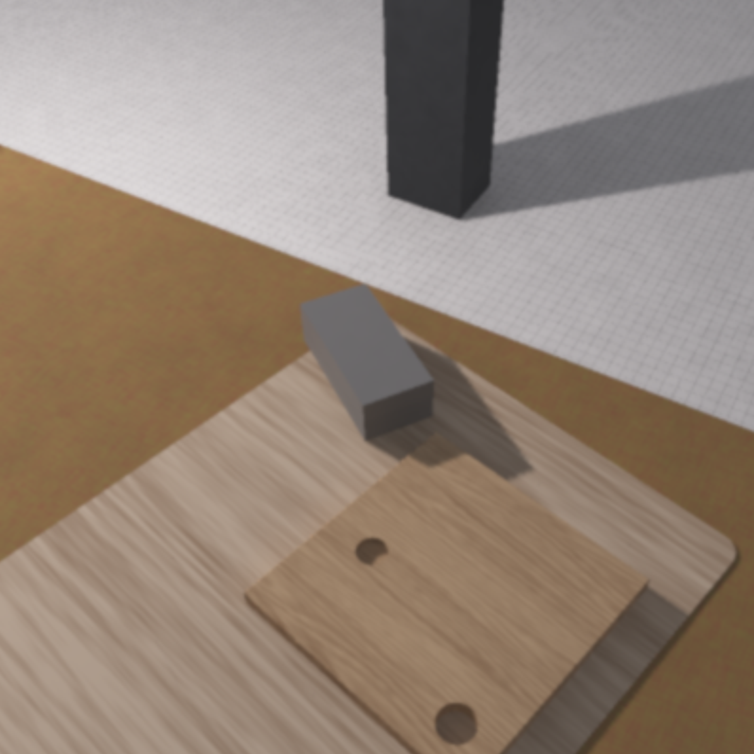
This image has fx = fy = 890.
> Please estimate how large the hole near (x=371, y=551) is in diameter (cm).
2 centimeters.
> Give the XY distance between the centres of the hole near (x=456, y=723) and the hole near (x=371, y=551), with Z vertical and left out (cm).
12 centimeters.
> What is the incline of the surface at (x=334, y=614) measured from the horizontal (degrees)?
0°.
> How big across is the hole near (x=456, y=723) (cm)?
2 centimeters.
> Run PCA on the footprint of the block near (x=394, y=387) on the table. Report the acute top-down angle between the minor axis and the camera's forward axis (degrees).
65°.
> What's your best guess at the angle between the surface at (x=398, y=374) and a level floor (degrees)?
0°.
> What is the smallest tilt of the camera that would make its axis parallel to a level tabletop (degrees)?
46°.
